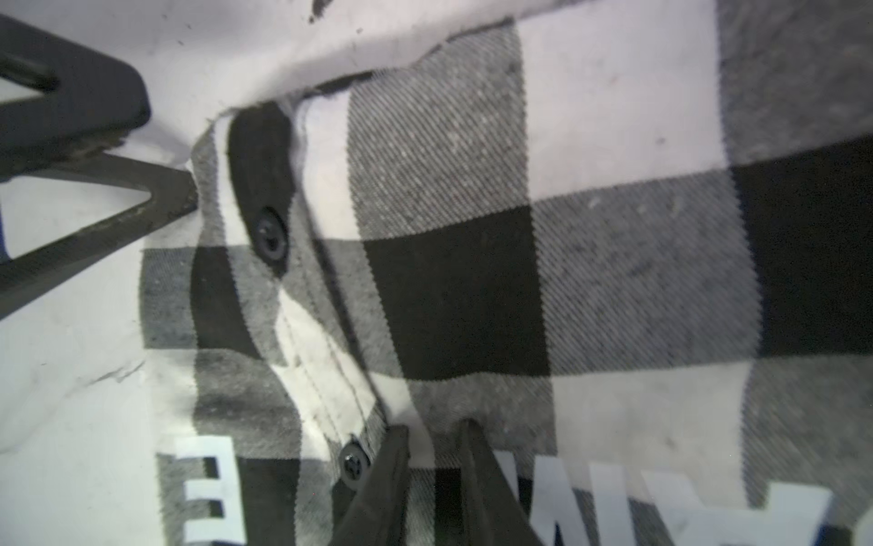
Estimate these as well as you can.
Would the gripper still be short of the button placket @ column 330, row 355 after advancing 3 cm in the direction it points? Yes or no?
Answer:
No.
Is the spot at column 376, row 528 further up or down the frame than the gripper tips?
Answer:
Down.
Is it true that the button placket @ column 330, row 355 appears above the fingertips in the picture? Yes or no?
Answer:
Yes.
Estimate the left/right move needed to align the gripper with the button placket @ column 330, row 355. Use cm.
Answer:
Left: 3 cm.
